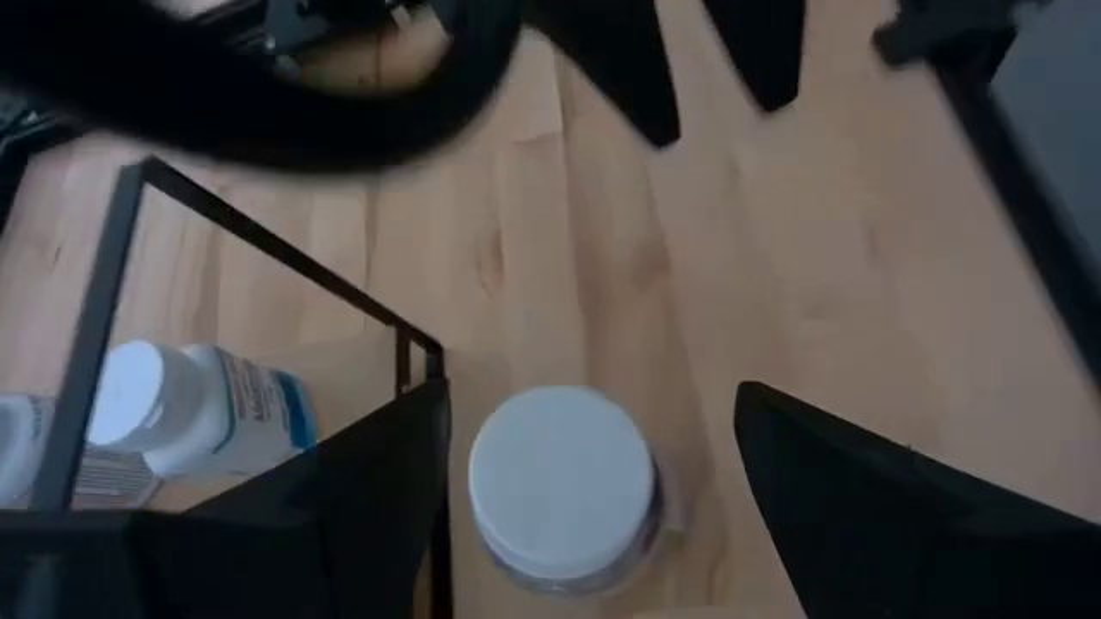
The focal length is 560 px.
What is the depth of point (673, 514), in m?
0.248
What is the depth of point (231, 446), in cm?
21.3
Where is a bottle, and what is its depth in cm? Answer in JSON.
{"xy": [203, 411], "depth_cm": 20.5}
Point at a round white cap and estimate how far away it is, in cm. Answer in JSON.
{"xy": [559, 456], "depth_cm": 15.3}
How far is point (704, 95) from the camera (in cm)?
32.5
